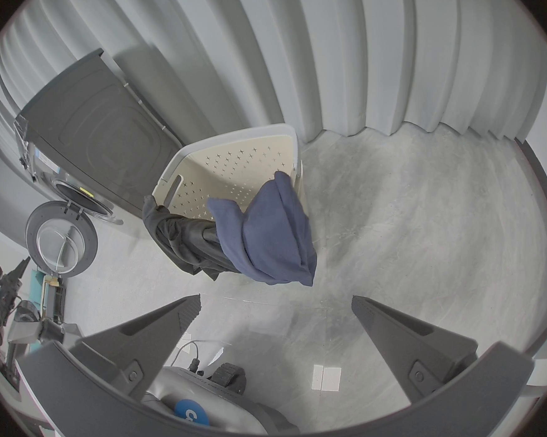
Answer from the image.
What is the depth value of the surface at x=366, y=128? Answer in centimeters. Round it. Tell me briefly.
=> The surface at x=366, y=128 has a depth from the camera of 70 cm.
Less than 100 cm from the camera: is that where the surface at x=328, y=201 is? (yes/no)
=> yes
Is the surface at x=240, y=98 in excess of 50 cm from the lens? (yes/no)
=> yes
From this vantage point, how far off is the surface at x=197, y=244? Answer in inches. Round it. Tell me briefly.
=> The camera is separated from the surface at x=197, y=244 by 12 in.
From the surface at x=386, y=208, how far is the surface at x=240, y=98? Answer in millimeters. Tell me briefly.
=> The surface at x=240, y=98 lies at a distance from the surface at x=386, y=208 of about 759 mm.
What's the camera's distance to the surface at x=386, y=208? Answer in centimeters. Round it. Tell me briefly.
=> The surface at x=386, y=208 has a depth from the camera of 51 cm.
